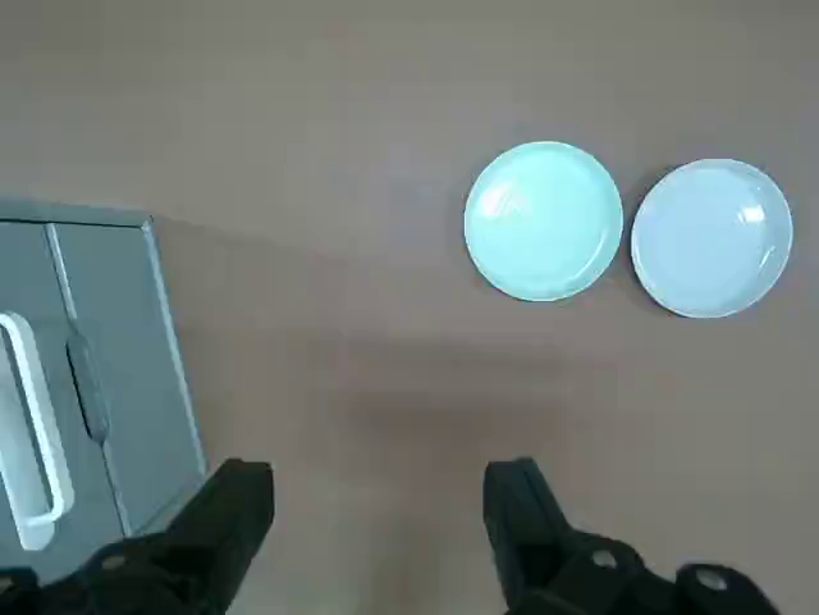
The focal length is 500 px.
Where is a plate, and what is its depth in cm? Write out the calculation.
Pixel: (544, 208)
Endpoints: (543, 142), (543, 300)
Apparent span = 300 - 142 = 158 px
Real span ≈ 18.3 cm
Distance from the camera = focal length * real span / apparent span = 500 * 18.3 / 158 = 57.9 cm
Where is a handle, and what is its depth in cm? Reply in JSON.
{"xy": [23, 346], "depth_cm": 36.9}
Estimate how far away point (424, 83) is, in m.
0.58
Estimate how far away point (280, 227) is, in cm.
60.6
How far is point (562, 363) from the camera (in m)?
0.61
